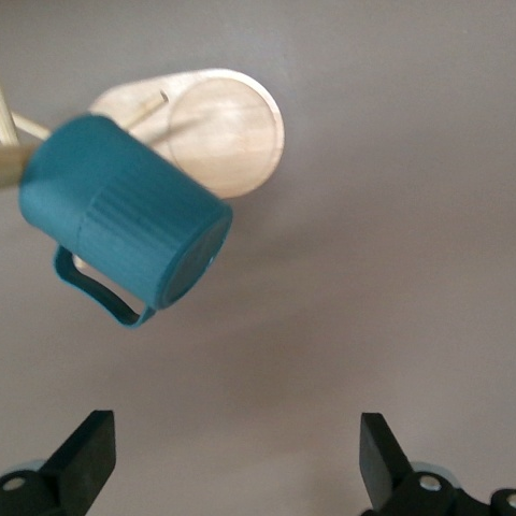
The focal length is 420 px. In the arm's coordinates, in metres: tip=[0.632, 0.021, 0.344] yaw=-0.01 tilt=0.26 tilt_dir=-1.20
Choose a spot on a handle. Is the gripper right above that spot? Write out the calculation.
Handle: pixel (70, 274)
Where the gripper would land: (227, 220)
Gap right in the image ≈ -0.105 m
Gap up in the image ≈ 0.019 m, after correcting for the viewing angle (in raw pixels, the point is below the landing spot)
Image right, in the arm's axes = (cos(yaw), sin(yaw)) = (cos(-0.01), sin(-0.01)) = (1.000, -0.010)
Image up, in the arm's axes = (-sin(yaw), cos(yaw)) = (0.010, 1.000)
Move = gap right * image right + gap up * image up = -0.105 * (1.000, -0.010) + 0.019 * (0.010, 1.000) = (-0.105, 0.020) m
Goal = tip + move = (0.632, 0.021) + (-0.105, 0.020) = (0.527, 0.041) m
Length of the move = sqrt((-0.105)^2 + 0.020^2) = 0.107 m
Lined up (within 0.02 m)? 0.107 >= 0.02, so no
